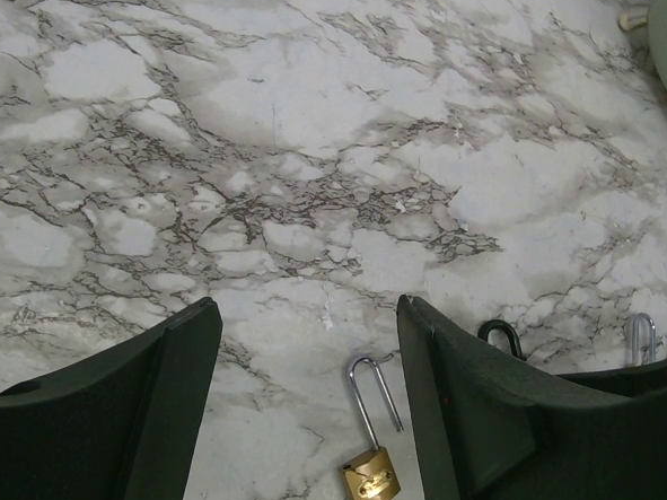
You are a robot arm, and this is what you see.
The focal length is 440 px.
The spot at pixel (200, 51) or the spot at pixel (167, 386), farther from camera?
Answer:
the spot at pixel (200, 51)
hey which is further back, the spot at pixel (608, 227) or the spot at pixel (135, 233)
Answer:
the spot at pixel (608, 227)
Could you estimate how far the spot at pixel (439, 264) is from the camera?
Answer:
approximately 31.1 cm
